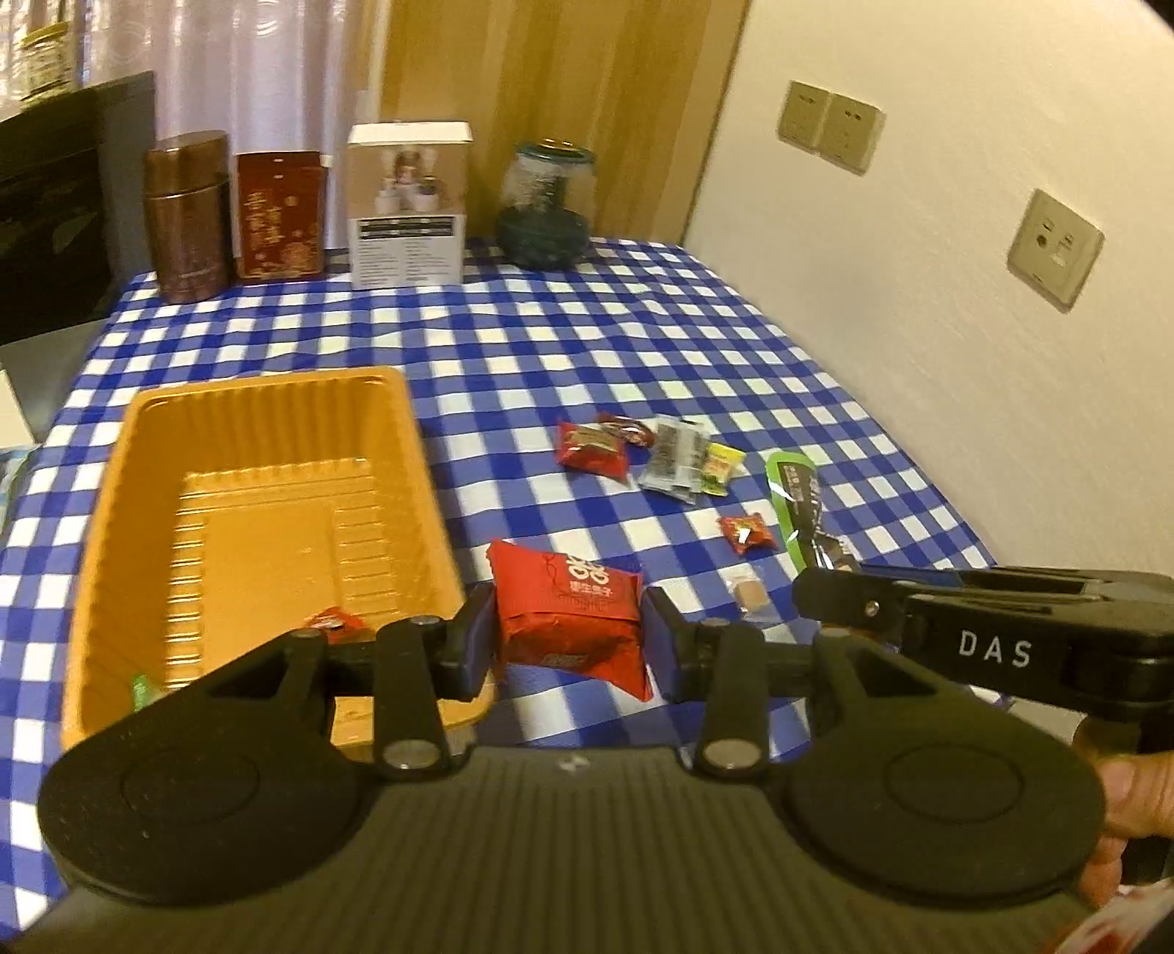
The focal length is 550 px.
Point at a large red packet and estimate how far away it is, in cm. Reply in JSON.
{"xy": [564, 610], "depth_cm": 14.0}
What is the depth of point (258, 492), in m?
0.355
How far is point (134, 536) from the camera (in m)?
0.256
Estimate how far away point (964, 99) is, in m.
0.360
